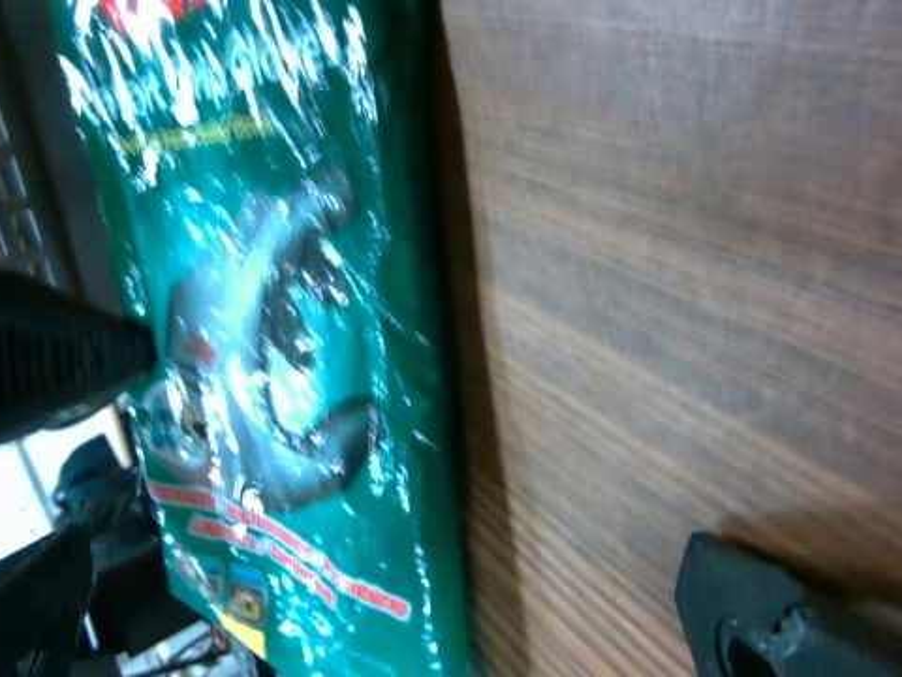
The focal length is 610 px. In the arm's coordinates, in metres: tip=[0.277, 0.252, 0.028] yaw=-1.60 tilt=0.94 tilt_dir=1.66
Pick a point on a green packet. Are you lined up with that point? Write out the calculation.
Green packet: pixel (250, 102)
Going straight down, the gripper lands at: (562, 456)
Gap right in the image ≈ -0.076 m
Gap up in the image ≈ 0.057 m
Image right, in the arm's axes = (cos(yaw), sin(yaw)) = (cos(-1.60), sin(-1.60)) = (-0.029, -1.000)
Image up, in the arm's axes = (-sin(yaw), cos(yaw)) = (1.000, -0.029)
Move = gap right × image right + gap up × image up = -0.076 × (-0.029, -1.000) + 0.057 × (1.000, -0.029) = (0.059, 0.074) m
Target = tip + move = (0.277, 0.252) + (0.059, 0.074) = (0.336, 0.326) m
Length of the move = √(0.059² + 0.074²) = 0.095 m
Lined up (within 0.02 m)? 0.095 ≥ 0.02, so no
